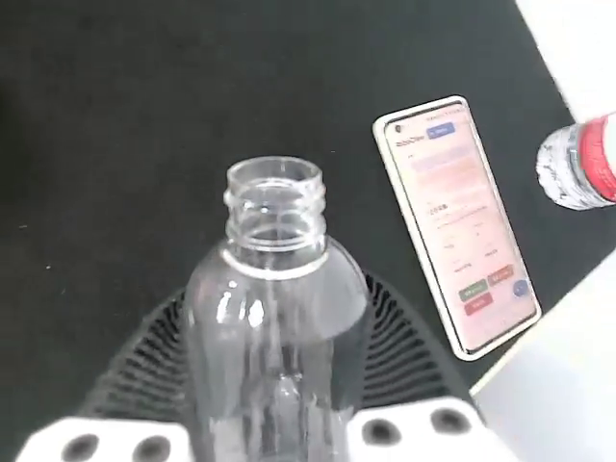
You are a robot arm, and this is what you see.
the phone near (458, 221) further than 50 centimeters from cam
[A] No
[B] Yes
[A] No
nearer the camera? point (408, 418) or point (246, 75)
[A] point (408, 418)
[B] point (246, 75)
[A] point (408, 418)
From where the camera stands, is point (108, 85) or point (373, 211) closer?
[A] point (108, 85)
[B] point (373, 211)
[A] point (108, 85)
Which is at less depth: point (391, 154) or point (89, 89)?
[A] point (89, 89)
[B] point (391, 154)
[A] point (89, 89)
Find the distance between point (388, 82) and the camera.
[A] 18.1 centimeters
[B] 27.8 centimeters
[B] 27.8 centimeters
